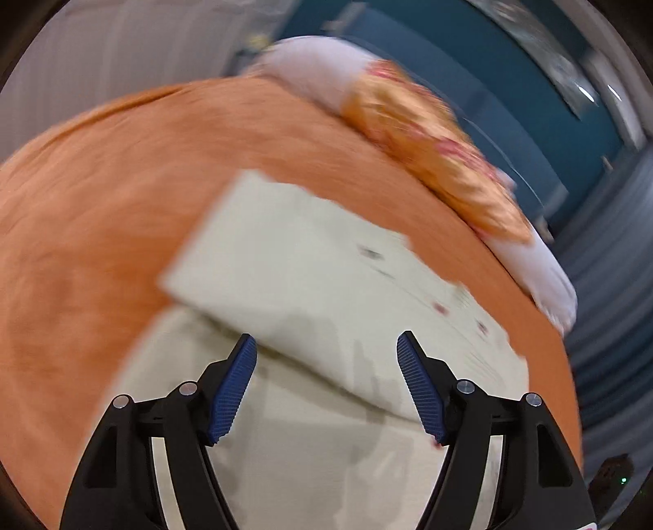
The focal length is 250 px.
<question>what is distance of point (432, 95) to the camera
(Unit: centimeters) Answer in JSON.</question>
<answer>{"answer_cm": 90.7}</answer>
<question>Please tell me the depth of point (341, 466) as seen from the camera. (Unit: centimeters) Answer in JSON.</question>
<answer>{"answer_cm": 13.1}</answer>
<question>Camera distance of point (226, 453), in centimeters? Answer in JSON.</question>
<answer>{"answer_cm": 10.5}</answer>
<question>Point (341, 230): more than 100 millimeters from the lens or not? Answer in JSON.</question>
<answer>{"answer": true}</answer>
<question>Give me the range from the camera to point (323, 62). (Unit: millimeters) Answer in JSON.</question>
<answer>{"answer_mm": 540}</answer>
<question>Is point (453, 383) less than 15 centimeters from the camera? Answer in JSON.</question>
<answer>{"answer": true}</answer>
